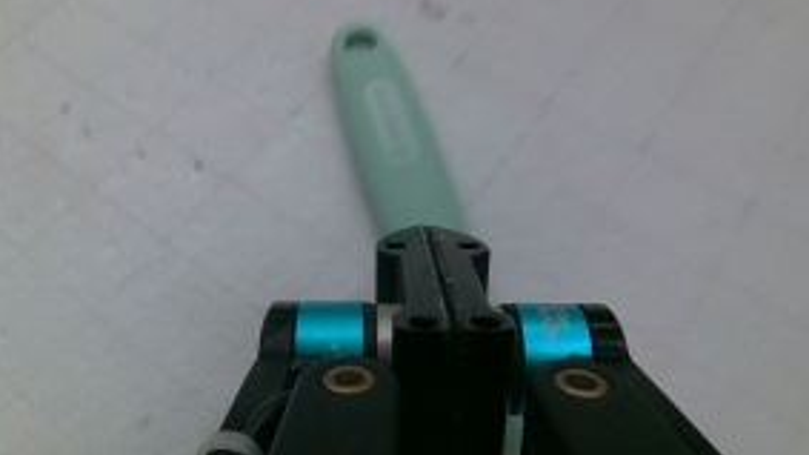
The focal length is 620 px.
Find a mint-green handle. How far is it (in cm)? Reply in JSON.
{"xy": [393, 144], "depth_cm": 14.1}
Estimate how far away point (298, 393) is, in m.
0.067
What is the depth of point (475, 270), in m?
0.093
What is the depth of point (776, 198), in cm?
13.2
